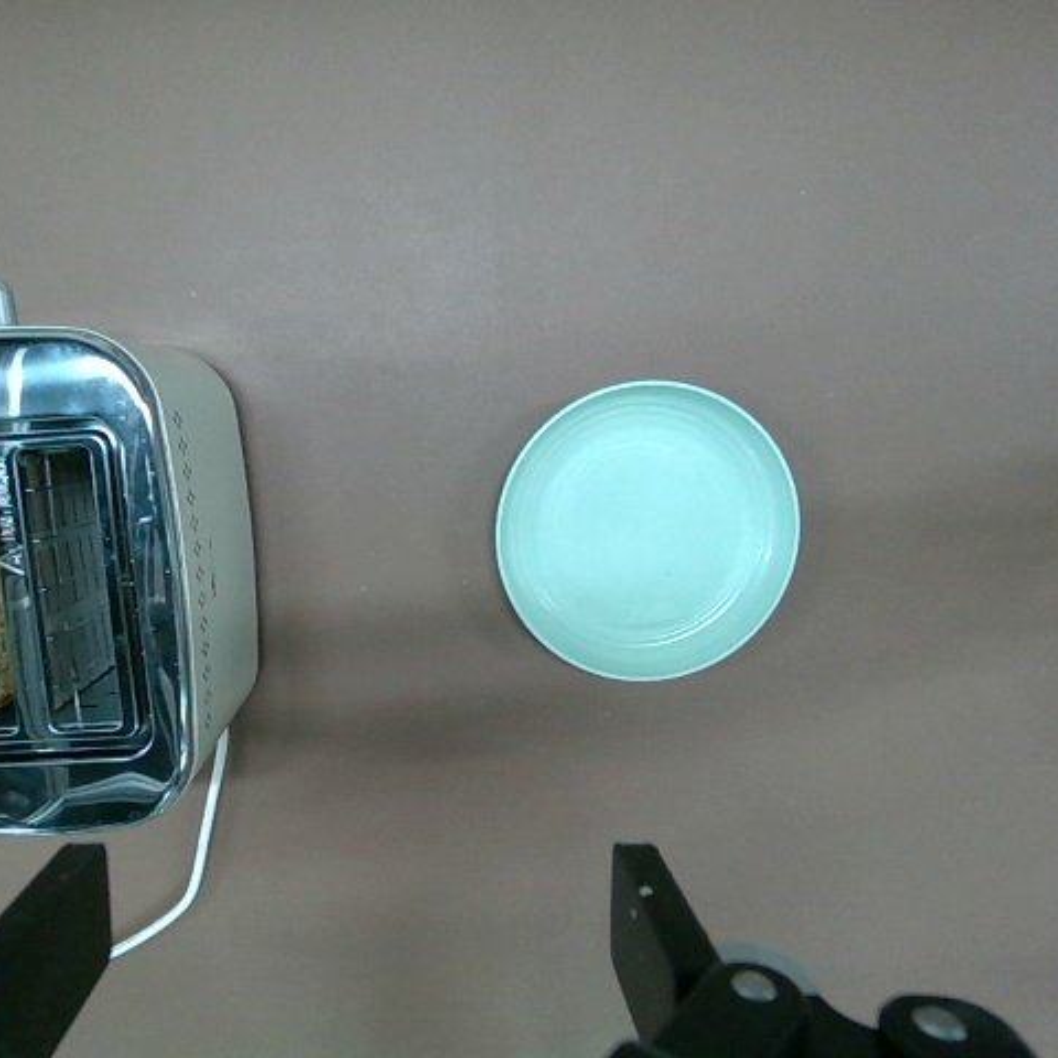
In reality, the plate is 20 centimeters wide.
Checking the plate against the toaster, the one with less depth is the toaster.
Going straight from the plate at (646, 508) to the toaster at (98, 441) covers 35 centimeters.
